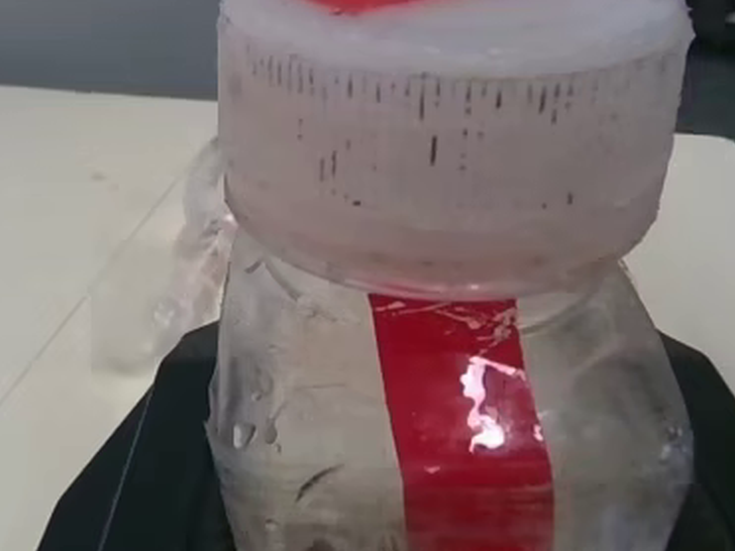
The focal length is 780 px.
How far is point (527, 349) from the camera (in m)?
0.062
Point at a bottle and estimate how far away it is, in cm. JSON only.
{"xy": [448, 429], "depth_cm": 5.9}
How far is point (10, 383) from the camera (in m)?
0.349
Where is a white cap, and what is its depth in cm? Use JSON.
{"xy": [466, 143], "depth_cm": 5.4}
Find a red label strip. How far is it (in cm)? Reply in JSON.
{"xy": [474, 460], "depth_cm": 5.8}
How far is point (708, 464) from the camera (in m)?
0.063
